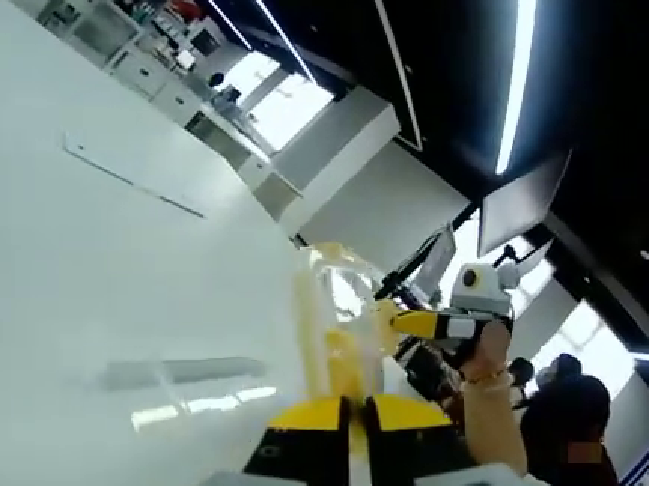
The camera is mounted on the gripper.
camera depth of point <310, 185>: 4.47m
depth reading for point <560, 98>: 1.99m
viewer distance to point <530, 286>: 4.11m
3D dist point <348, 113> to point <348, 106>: 0.16m
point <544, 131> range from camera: 2.48m
